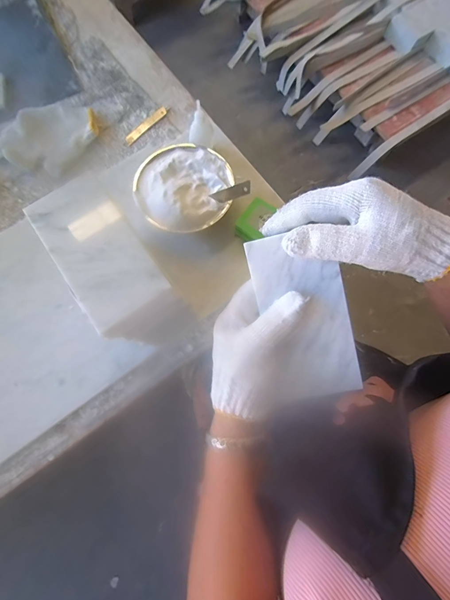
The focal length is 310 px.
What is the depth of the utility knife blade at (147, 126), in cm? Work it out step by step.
Opposite edges: (126, 143), (166, 108)
True span ≈ 9.3 cm
Span in pixels = √((166 - 126)² + (143 - 108)²) = 53 px
Distance from the camera = focal length · true span / span in pixels = 310 · 9.3 / 53 = 54.4 cm
